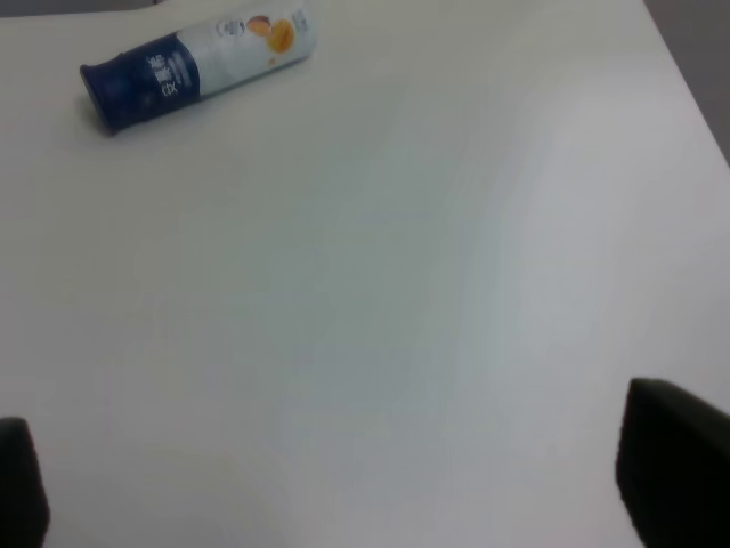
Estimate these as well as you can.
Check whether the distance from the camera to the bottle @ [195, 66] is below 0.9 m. yes
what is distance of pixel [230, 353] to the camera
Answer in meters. about 0.417 m
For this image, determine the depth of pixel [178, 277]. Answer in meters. about 0.447 m
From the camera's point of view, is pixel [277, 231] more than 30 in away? no
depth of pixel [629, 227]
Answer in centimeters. about 47.5 cm
